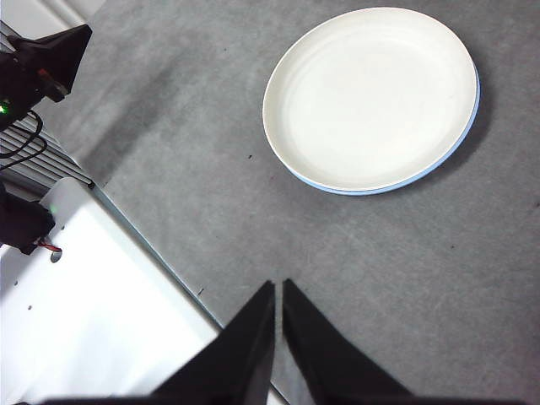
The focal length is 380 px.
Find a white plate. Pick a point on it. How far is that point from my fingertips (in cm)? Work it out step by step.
Where the fingertips would meet: pixel (279, 292), depth ≈ 12.3 cm
White plate: pixel (371, 93), depth ≈ 39.3 cm
Ahead = object depth − fingertip depth = 39.3 − 12.3 = 27.0 cm
Right of the fingertips ≈ 9.7 cm
Down from the fingertips ≈ -14.1 cm
Straight-line distance = √(ahead² + right² + down²) = √(27.0² + 9.7² + (-14.1)²) = 32.0 cm
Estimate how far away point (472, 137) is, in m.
0.34
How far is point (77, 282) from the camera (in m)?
0.46
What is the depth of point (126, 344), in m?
0.40
